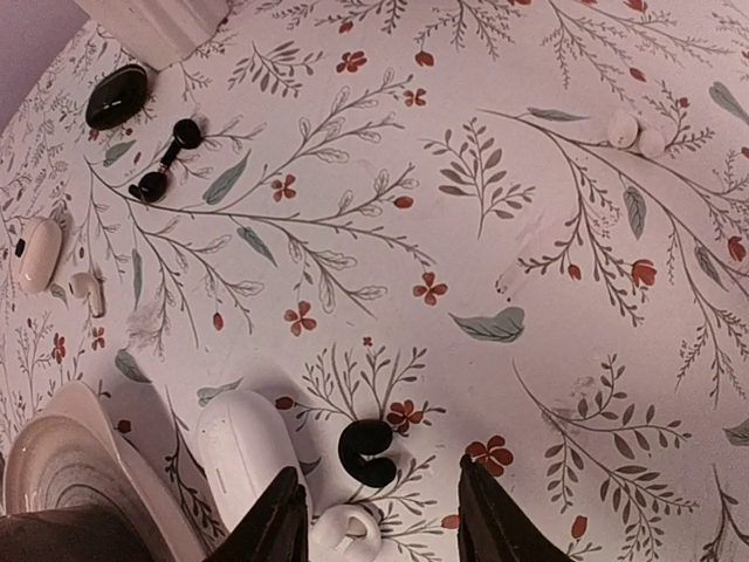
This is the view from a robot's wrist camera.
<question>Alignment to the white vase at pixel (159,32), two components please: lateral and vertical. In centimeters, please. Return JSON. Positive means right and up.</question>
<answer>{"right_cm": -14.2, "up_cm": 14.8}</answer>
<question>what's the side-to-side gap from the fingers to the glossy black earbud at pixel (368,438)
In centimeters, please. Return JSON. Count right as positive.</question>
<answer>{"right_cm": -0.4}</answer>
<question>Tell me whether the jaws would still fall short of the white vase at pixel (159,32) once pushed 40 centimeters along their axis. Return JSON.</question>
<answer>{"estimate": false}</answer>
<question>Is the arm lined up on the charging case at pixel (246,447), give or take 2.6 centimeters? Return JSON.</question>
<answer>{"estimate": false}</answer>
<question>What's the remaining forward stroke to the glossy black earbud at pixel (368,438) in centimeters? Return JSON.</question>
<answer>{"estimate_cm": 3.6}</answer>
